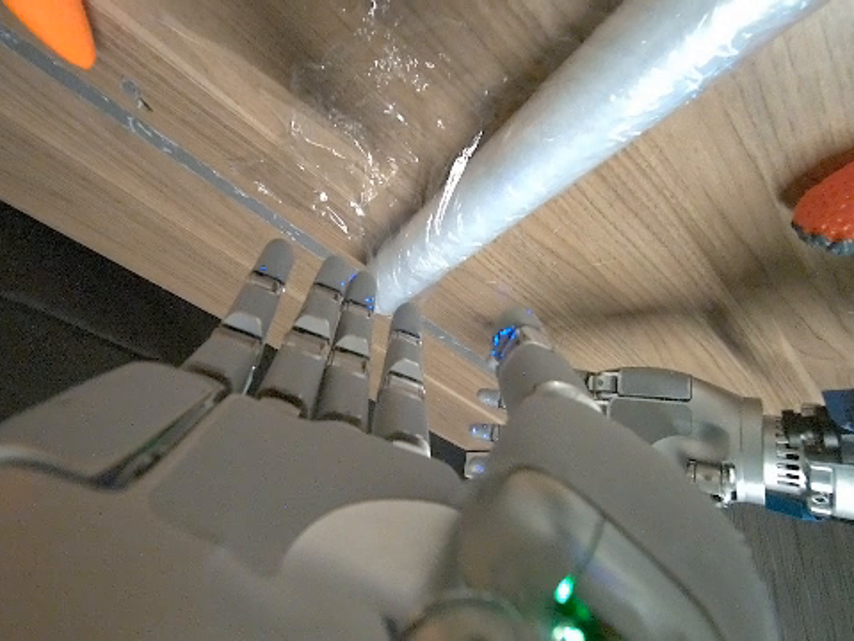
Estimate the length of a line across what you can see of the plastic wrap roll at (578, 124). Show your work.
Real span: about 4.1 cm
Edge pixels: (547, 81), (603, 159)
Apparent span = sqrt((603 - 547)^2 + (159 - 81)^2) = 96 px
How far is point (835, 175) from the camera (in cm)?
18.8
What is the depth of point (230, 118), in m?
0.269
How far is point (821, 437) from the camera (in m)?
0.251
